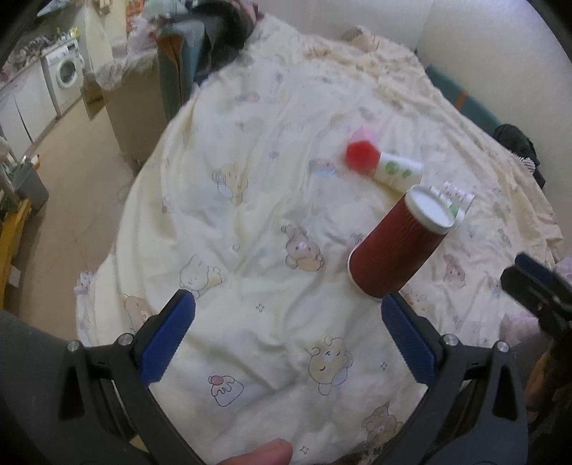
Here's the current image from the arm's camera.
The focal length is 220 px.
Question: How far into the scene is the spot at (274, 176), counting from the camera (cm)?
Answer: Around 32.4 cm.

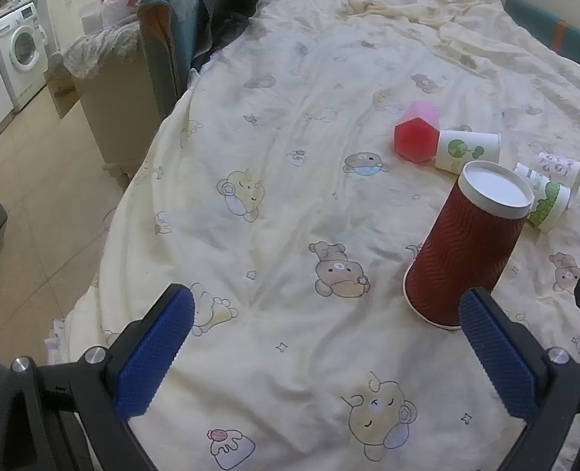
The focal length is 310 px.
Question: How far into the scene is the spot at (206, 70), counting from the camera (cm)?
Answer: Around 47.3 cm.

